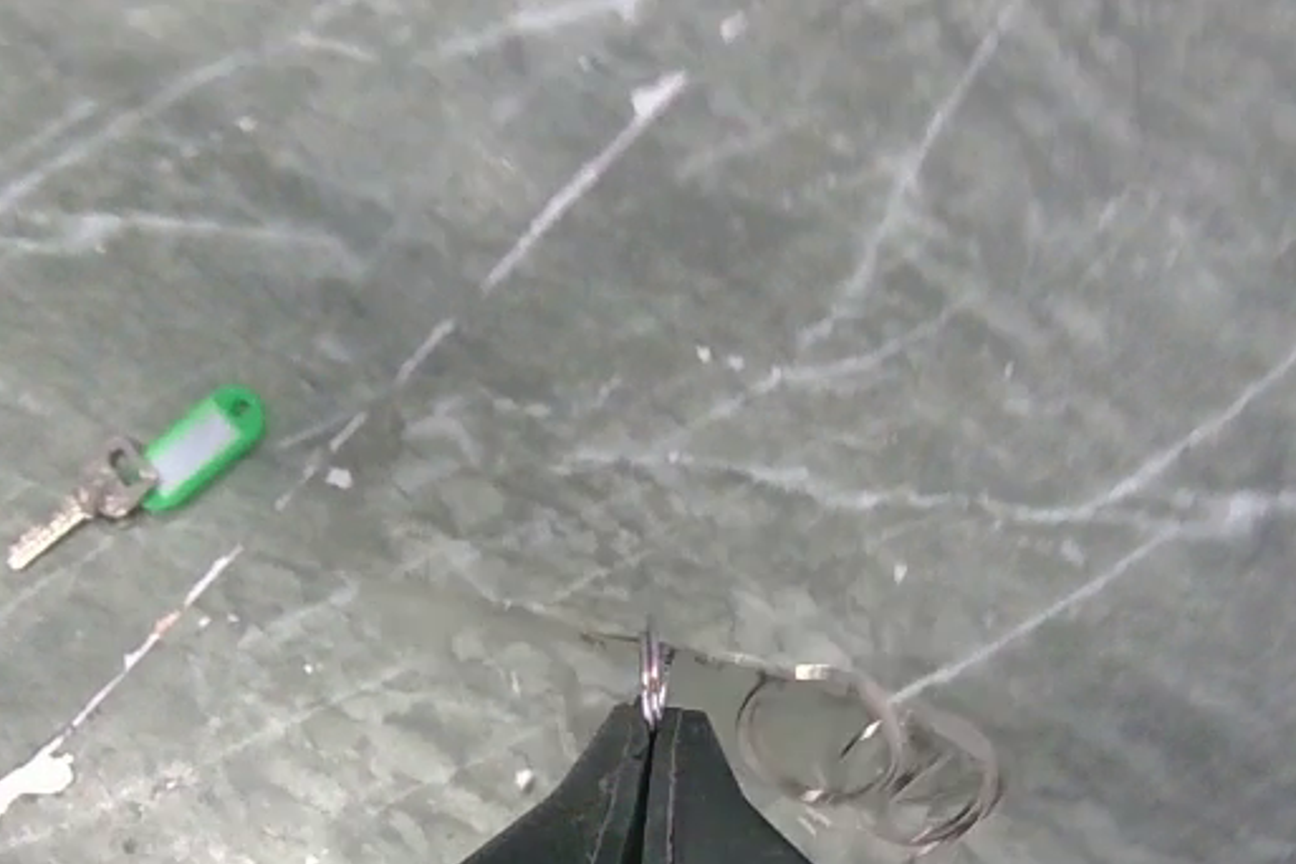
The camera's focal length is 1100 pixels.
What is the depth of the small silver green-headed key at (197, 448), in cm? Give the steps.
Physical span: about 4.2 cm
Edges: (154, 485), (259, 397)
Apparent span = sqrt((259 - 154)^2 + (485 - 397)^2) = 137 px
Distance from the camera = focal length * physical span / apparent span = 1100 * 4.2 / 137 = 33.7 cm
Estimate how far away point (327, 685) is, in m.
0.334
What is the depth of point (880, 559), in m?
0.341
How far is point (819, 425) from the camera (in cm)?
34.8
